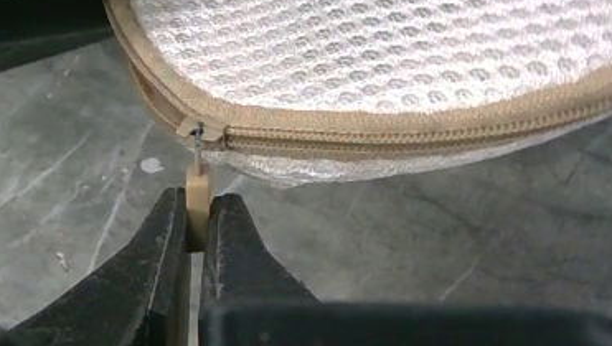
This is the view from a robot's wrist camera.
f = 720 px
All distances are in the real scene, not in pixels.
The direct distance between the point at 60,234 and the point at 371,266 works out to 11.2 centimeters.
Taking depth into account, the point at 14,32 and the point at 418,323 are 14.7 centimeters apart.
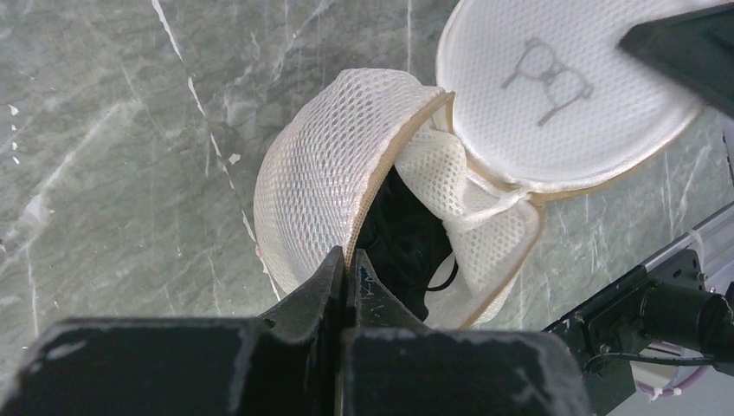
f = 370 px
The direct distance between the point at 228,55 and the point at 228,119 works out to 4.6 centimeters.
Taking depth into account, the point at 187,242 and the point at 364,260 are 18.3 centimeters apart.
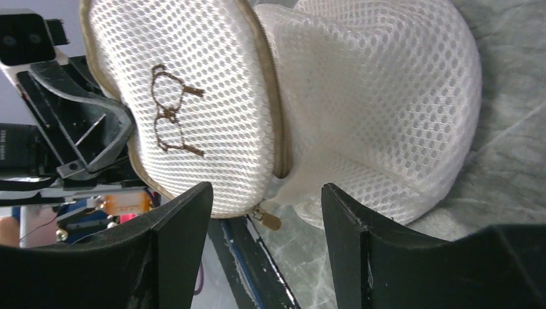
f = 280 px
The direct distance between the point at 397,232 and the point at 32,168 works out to 34.8 centimeters.
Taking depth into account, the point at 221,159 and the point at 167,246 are 7.9 centimeters apart.
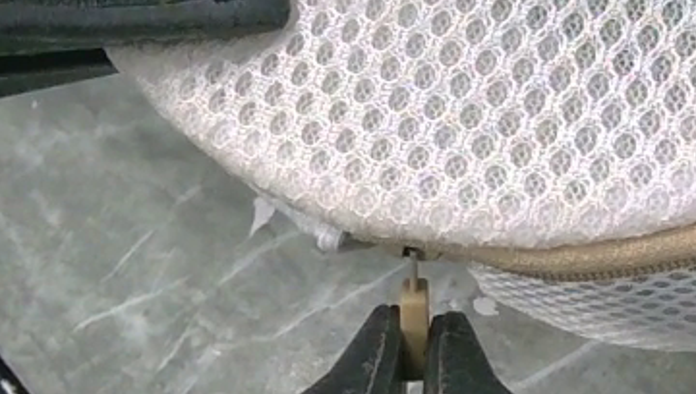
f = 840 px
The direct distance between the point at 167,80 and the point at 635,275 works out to 7.5 centimeters.
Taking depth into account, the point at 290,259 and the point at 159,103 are 15.6 centimeters apart.
